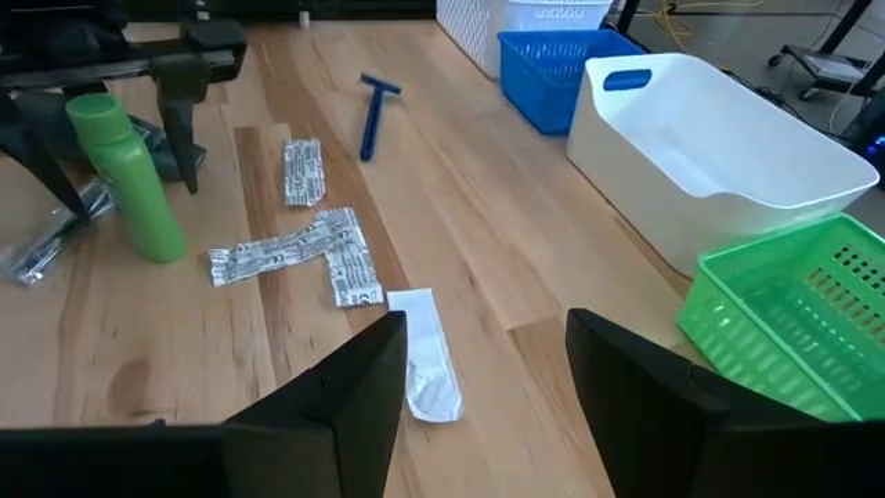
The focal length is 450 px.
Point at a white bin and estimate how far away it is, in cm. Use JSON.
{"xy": [714, 170], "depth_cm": 42.2}
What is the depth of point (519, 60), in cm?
43.6
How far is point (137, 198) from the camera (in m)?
0.24
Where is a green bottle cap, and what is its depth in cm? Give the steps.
Position in the image: (100, 118)
Endpoints: (88, 95), (109, 141)
Apparent size = sqrt((109 - 88)^2 + (141 - 95)^2) = 51 px
Actual size ≈ 2.5 cm
Distance from the camera = focal length * actual size / apparent size = 450 * 2.5 / 51 = 22.1 cm
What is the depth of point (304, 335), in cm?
25.4
